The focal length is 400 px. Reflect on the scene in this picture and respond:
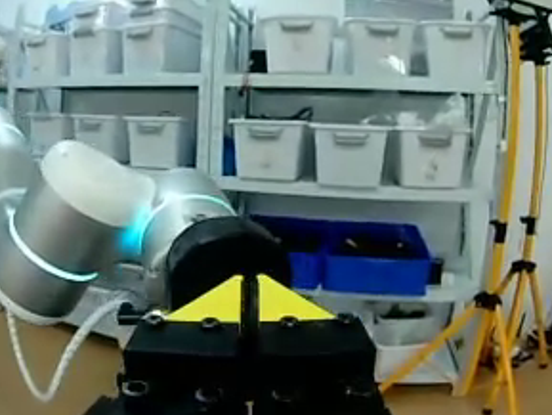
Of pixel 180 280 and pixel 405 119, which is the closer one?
pixel 180 280

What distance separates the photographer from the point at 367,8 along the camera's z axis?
6.119 ft

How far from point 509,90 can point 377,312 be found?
3.950ft

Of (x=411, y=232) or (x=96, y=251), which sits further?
(x=411, y=232)

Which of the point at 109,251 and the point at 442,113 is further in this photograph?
the point at 442,113

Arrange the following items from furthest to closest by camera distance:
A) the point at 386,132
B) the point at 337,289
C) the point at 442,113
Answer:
1. the point at 337,289
2. the point at 386,132
3. the point at 442,113

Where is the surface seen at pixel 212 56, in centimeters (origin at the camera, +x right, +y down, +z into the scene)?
(-25.4, -60.4, 153.0)

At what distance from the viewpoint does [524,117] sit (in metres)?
1.793

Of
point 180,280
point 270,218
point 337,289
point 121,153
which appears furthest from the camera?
point 270,218

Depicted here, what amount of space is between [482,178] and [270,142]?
1.093 m

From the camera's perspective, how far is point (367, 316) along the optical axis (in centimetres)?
177.8

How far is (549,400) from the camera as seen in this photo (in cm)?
141.5

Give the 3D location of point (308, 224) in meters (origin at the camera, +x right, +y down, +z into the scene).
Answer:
(0.166, 0.089, 2.070)

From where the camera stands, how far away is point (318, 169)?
1.487 metres

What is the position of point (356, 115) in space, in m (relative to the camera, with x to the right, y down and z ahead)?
(0.390, -0.433, 1.883)

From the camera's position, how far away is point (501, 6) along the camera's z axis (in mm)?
1128

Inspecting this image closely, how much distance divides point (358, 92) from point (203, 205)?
64.23 inches

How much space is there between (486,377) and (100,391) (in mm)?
1786

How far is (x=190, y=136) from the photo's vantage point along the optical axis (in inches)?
69.49

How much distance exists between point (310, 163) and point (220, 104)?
1.428ft

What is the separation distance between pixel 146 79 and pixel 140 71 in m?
0.079

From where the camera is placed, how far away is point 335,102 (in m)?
1.894

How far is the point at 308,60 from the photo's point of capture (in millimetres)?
1485
